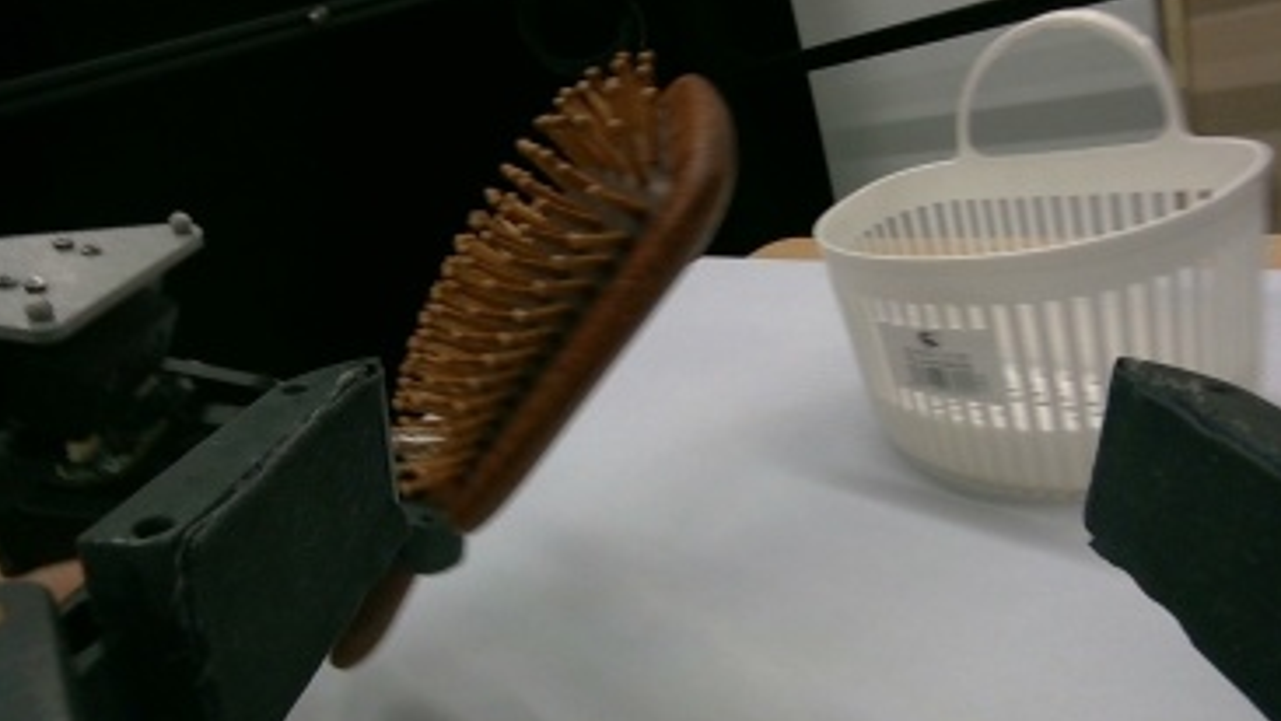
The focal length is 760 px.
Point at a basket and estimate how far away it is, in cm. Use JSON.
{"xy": [1034, 264], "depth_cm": 23.6}
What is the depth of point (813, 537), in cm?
30.4
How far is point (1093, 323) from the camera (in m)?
0.242
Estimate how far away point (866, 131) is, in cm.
174.1
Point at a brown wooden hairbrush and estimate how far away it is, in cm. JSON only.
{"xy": [582, 243], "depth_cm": 17.1}
